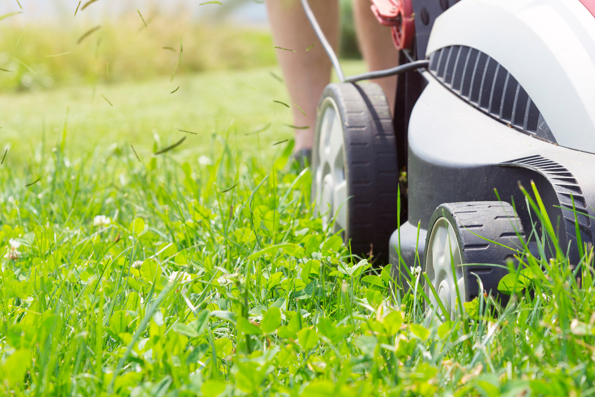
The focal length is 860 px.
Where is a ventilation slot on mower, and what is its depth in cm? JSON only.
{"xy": [488, 88], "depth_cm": 74.4}
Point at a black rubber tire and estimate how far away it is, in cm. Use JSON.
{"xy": [365, 165], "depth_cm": 84.8}
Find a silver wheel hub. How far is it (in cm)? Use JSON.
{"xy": [331, 169], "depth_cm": 91.9}
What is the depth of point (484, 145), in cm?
71.3
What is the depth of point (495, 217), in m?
0.664
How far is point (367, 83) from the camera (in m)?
0.937
